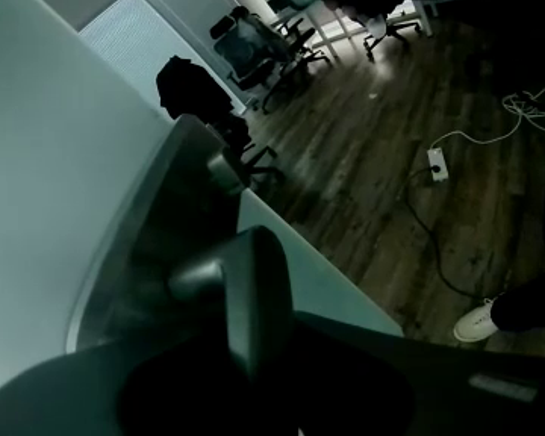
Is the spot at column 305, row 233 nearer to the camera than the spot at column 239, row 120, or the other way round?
spot at column 305, row 233

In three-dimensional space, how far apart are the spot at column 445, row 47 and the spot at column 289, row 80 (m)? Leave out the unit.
1.70

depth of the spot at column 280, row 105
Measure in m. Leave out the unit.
2.35

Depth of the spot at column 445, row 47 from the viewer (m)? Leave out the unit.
1.26

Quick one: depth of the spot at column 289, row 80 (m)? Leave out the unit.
2.46

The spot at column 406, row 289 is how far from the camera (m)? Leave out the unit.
0.84

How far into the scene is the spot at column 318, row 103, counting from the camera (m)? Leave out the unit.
1.91

